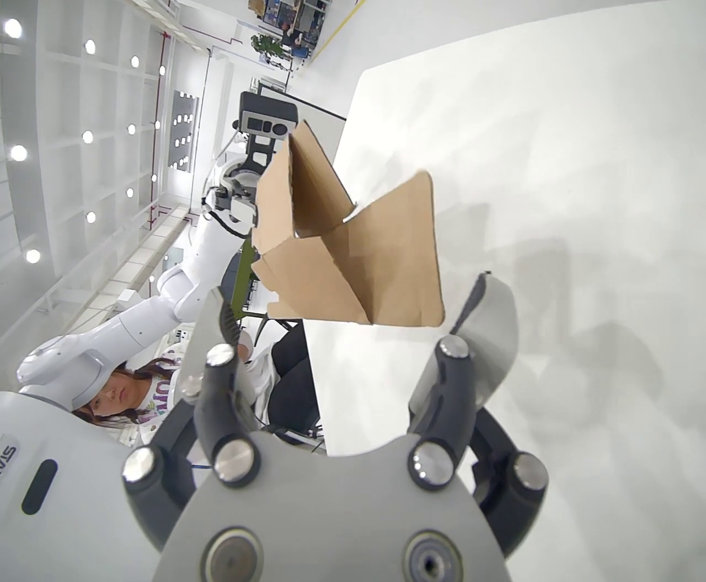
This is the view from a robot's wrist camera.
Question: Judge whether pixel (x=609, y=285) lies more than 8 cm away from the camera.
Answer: yes

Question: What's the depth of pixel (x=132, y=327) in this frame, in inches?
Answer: Measured from the camera, pixel (x=132, y=327) is 20.5 in away.

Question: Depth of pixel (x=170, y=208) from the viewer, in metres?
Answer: The camera sees pixel (x=170, y=208) at a depth of 6.229 m.

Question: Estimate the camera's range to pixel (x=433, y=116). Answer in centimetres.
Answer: The estimated depth of pixel (x=433, y=116) from the camera is 30.8 cm.

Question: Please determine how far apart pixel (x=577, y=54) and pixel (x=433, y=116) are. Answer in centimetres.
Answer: A straight line from pixel (x=577, y=54) to pixel (x=433, y=116) would be 16.2 cm long.

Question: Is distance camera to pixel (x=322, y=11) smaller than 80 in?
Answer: no

